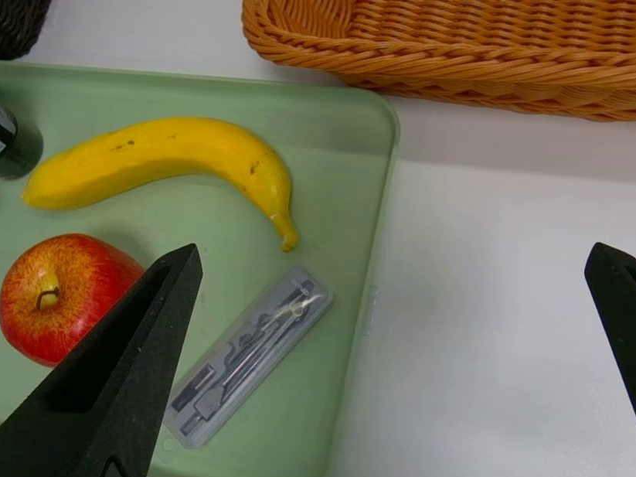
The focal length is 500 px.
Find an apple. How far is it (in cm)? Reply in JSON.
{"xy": [71, 277], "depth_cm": 27.1}
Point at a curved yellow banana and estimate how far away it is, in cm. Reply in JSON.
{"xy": [164, 148], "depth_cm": 32.1}
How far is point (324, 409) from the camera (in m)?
0.296
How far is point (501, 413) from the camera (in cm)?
28.0
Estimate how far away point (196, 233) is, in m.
0.340
